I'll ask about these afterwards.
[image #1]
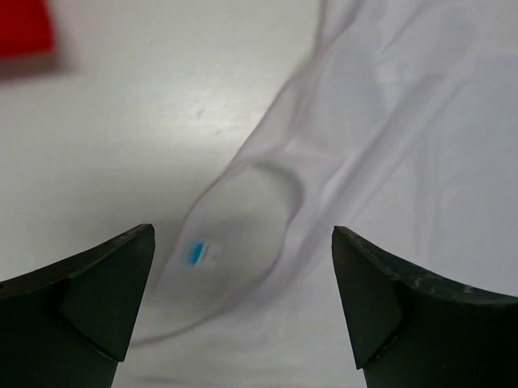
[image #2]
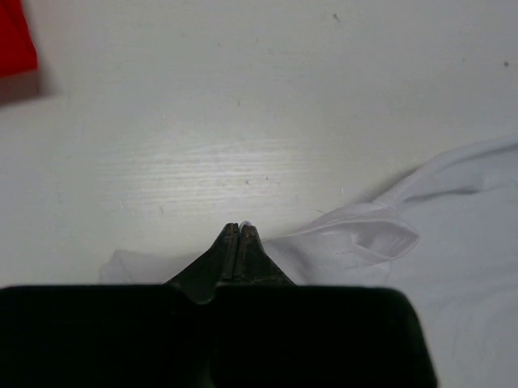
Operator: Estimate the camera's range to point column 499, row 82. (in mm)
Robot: 351 mm
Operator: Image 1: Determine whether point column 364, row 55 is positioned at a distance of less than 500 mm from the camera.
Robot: yes
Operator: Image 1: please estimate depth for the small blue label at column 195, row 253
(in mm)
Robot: 255 mm
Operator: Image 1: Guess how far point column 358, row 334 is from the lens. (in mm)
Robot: 111 mm
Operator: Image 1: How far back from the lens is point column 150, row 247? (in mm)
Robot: 145 mm
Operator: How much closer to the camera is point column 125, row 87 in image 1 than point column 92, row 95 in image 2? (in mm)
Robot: 45 mm
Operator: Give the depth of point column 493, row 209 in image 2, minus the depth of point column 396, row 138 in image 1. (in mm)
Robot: 62 mm
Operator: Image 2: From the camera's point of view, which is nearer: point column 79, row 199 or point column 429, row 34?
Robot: point column 79, row 199
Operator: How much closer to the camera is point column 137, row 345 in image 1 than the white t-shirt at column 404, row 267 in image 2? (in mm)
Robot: 46 mm
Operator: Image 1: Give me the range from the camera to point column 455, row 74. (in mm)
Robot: 270 mm
